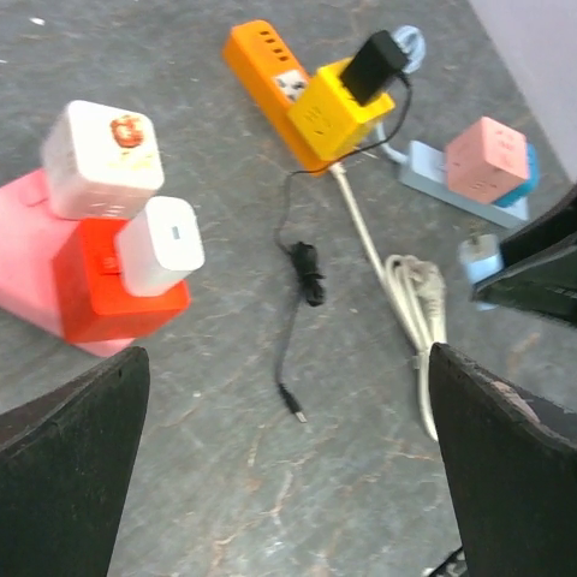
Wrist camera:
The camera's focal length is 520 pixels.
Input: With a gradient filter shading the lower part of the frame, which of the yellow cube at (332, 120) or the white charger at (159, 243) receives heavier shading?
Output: the white charger
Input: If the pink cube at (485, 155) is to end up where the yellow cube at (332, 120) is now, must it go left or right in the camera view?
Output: left
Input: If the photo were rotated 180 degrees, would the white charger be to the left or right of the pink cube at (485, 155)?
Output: right
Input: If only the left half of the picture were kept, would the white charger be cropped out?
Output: no
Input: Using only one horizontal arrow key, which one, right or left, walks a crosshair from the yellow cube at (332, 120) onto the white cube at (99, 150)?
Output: left
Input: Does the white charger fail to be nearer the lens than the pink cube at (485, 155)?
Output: no
